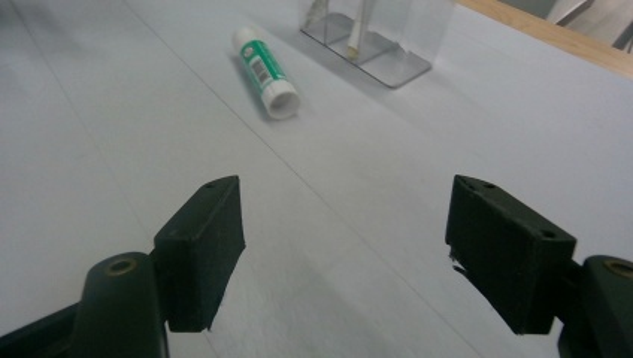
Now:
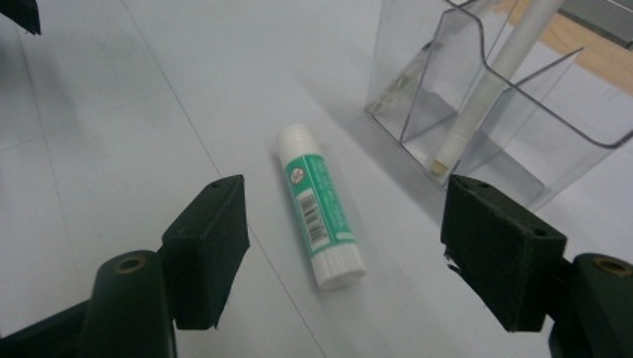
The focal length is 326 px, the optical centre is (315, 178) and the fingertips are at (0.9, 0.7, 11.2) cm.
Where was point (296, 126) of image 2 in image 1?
[245, 28]
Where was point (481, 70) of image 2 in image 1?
out of view
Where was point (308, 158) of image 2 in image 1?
[255, 42]
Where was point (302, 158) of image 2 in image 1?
[251, 42]
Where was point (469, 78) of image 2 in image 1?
out of view
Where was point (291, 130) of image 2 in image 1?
[241, 29]
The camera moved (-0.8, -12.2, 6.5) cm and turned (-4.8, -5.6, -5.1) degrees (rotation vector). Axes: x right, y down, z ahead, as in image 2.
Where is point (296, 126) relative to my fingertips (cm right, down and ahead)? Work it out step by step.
Match in image 1: (245, 28)
Lens distortion: small
Without the rotation = (245, 28) rotated by (4.8, 5.6, 5.1) degrees = (291, -8)
Parallax in y = -8 - 126 = -134 px
Pixels from centre = -8 - 178 = -186 px
Depth = (focal length * move down - pixels from centre * move ahead) / parallax = (326 * (-12.2) - (-186) * 6.5) / (-134) = (-3977.2 - (-1209)) / (-134) = -2768.2 / (-134) = 20.7 cm
Right of the camera = (x - centre x) * depth / focal length = (296 - 315) * 20.7 / 326 = -1.2 cm
Down from the camera = (y - centre y) * depth / focal length = (126 - 178) * 20.7 / 326 = -3.3 cm
Offset = (right, down, depth) - fingertips = (-1.2, -3.3, 20.7) - (0.9, 0.7, 11.2) = (-2.1, -4.0, 9.5) cm
Between the fingers? no
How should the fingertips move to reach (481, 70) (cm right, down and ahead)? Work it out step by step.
Match in image 1: out of view, so can't triangulate
Depth by eye ~ 14.0 cm
Right of the camera = (x - centre x) * depth / focal length = (481 - 315) * 14.0 / 326 = 7.1 cm
Down from the camera = (y - centre y) * depth / focal length = (70 - 178) * 14.0 / 326 = -4.6 cm
Offset = (right, down, depth) - fingertips = (7.1, -4.6, 14.0) - (0.9, 0.7, 11.2) = (6.2, -5.3, 2.8) cm
Between the fingers? no
